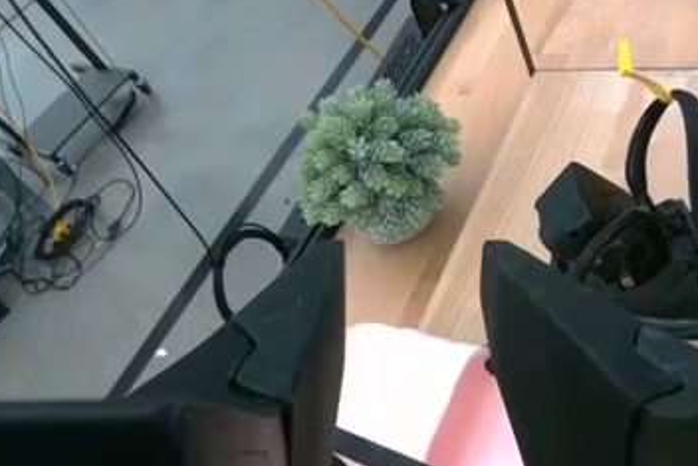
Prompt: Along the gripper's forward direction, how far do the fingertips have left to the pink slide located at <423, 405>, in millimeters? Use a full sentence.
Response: Looking down the gripper's axis, the fingertips are behind the pink slide located at <423, 405> by 207 mm.

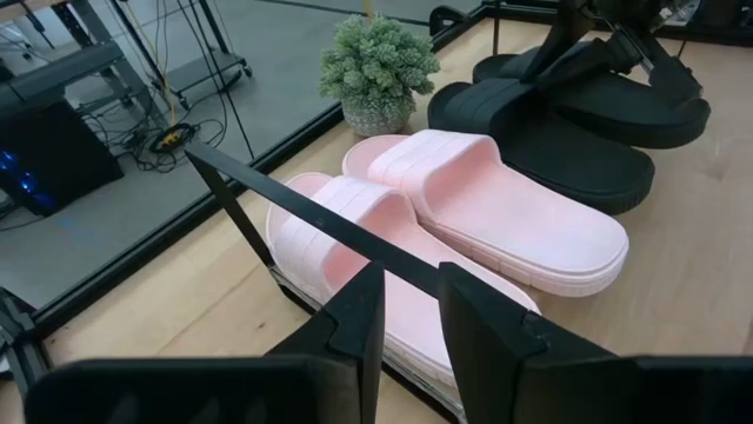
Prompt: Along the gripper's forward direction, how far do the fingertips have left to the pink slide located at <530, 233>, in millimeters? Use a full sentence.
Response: Looking down the gripper's axis, the fingertips are behind the pink slide located at <530, 233> by 161 mm.

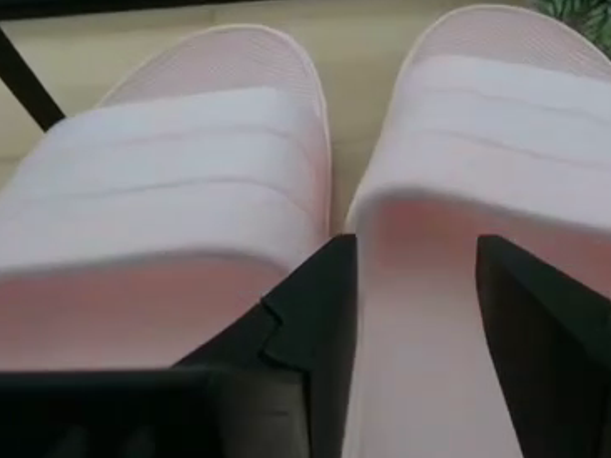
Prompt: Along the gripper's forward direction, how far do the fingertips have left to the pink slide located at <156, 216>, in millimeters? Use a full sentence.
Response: Looking down the gripper's axis, the fingertips are behind the pink slide located at <156, 216> by 22 mm.

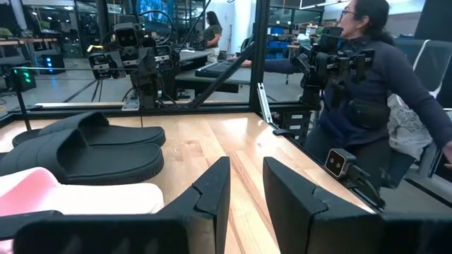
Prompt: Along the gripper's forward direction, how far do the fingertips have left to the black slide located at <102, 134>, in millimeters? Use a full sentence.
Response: Looking down the gripper's axis, the fingertips are behind the black slide located at <102, 134> by 278 mm.

